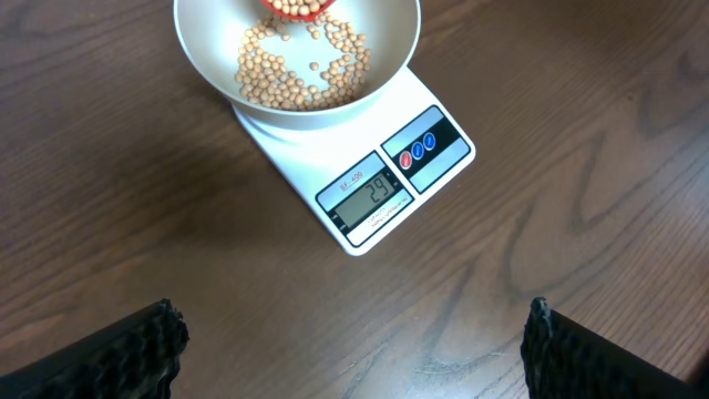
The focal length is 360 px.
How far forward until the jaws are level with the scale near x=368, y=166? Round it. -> Around 22 centimetres.
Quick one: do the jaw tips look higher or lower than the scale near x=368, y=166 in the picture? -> In the picture, the jaw tips appear lower than the scale near x=368, y=166.
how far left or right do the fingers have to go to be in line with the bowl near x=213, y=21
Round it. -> Left by 11 centimetres.
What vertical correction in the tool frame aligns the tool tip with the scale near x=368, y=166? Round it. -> Go 4 centimetres down.
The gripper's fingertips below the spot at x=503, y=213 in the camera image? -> Yes.
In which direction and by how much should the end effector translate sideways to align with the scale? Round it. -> Right by 1 centimetre.
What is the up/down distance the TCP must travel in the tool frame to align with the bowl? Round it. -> Up by 7 centimetres.
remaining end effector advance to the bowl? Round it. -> Around 23 centimetres.
